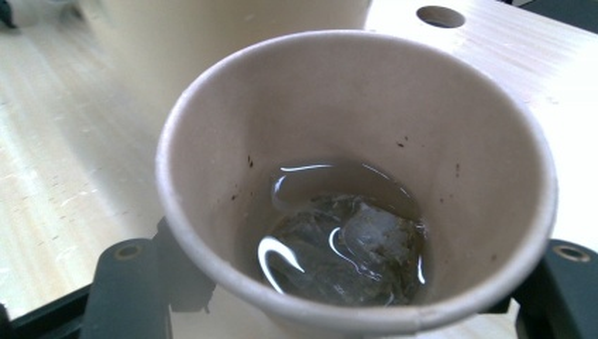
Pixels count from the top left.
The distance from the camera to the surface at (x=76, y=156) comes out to 19.1cm.
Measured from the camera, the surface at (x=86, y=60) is 25.6cm away.
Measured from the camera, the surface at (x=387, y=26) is 30.4cm away.
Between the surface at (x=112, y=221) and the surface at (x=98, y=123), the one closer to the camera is the surface at (x=112, y=221).
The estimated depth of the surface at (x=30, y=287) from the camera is 14.1cm.
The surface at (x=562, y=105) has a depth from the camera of 23.4cm.
